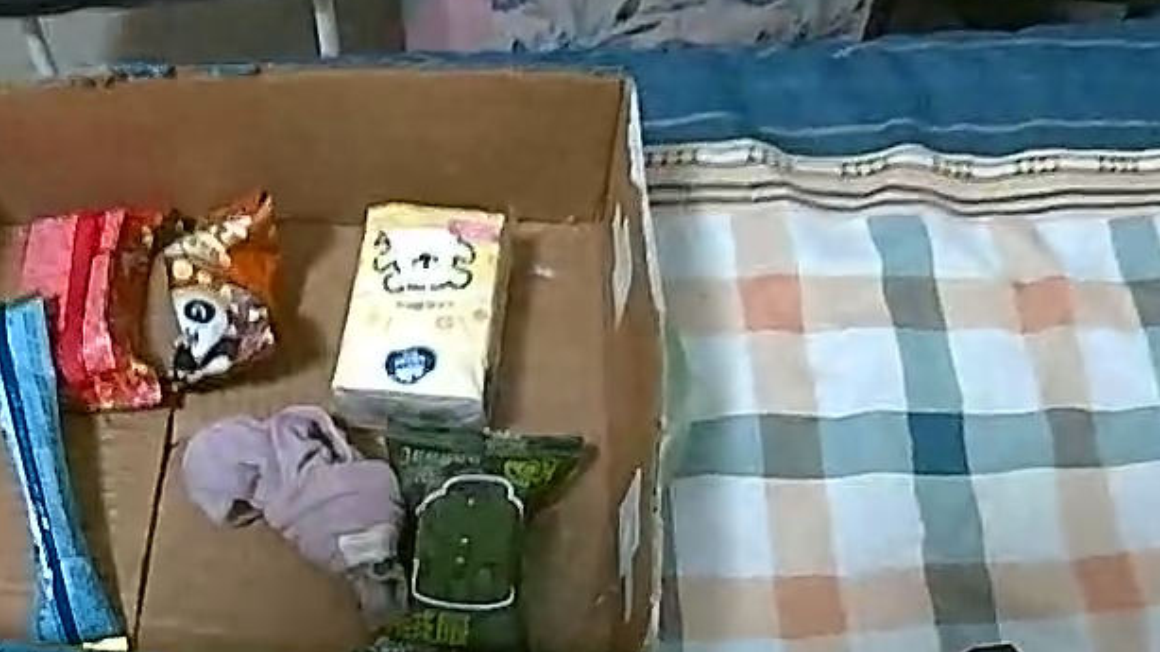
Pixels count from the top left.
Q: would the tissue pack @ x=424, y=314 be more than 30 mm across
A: Yes
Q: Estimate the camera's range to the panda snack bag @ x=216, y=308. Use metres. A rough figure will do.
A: 0.53
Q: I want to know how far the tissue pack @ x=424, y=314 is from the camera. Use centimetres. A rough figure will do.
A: 50
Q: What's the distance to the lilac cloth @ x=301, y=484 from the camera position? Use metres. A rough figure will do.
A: 0.47
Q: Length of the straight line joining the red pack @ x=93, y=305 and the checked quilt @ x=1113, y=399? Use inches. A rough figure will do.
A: 20
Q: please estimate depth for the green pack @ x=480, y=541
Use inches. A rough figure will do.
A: 18
